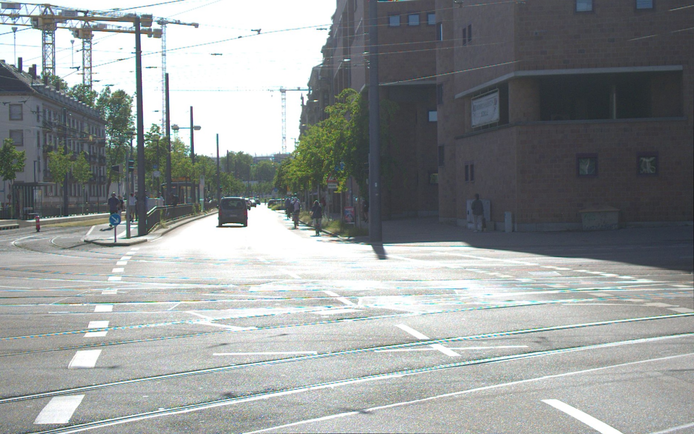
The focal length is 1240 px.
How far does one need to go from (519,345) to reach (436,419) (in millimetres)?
4401

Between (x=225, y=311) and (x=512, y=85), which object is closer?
(x=225, y=311)

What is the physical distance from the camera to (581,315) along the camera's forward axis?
15.6 m

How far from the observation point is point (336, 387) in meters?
10.4

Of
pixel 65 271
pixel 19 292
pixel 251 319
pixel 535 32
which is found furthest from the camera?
pixel 535 32

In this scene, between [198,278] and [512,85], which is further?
[512,85]

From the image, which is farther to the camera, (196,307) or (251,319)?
(196,307)

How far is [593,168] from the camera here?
50.6m

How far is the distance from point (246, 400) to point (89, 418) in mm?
1369

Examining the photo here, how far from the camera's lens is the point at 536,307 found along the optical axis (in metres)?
17.0

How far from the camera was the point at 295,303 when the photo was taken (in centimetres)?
1843

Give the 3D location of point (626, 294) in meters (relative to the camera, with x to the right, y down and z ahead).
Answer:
(4.19, 1.22, 18.41)

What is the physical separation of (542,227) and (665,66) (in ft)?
26.6

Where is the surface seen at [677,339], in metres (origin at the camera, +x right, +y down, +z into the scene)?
(3.55, 1.34, 13.18)

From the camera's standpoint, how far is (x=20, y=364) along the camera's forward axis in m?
12.2

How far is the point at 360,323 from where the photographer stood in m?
15.4

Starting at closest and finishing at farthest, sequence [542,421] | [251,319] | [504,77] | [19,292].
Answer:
[542,421], [251,319], [19,292], [504,77]

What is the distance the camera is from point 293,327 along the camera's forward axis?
50.1 feet

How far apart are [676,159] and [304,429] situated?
43.7 m

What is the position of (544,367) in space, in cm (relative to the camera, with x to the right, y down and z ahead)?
(180, 139, 1115)

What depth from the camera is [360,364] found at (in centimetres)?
1173

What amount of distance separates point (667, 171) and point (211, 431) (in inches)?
1729

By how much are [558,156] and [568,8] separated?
19.6 feet
